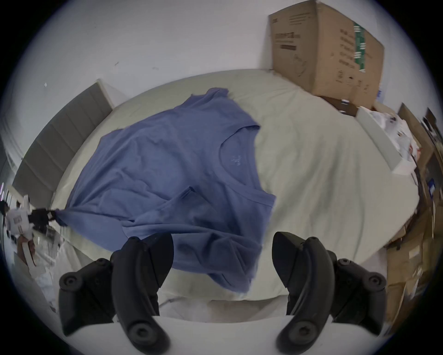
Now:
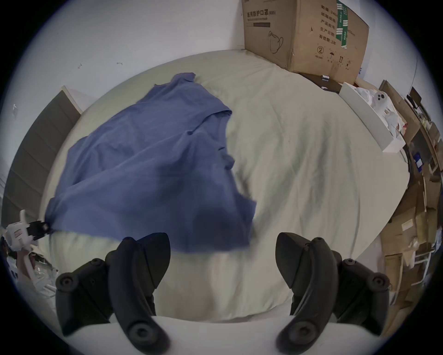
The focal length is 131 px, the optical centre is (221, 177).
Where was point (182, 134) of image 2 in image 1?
[217, 140]
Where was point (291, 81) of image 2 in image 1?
[313, 103]
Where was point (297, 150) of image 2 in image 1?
[312, 163]
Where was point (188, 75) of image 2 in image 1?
[222, 90]
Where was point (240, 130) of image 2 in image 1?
[266, 143]
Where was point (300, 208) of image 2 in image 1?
[311, 208]
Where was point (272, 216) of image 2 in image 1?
[286, 212]
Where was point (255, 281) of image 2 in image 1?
[267, 265]
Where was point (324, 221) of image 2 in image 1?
[330, 223]
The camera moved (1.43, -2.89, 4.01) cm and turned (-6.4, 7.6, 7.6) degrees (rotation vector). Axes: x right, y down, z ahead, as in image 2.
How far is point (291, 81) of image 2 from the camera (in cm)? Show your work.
Match in image 1: (313, 103)
Lens distortion: too large to triangulate
Depth by eye: about 31.9 cm
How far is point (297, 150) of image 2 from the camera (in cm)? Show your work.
Match in image 1: (312, 163)
Lens distortion: too large to triangulate
Depth by eye: about 18.9 cm
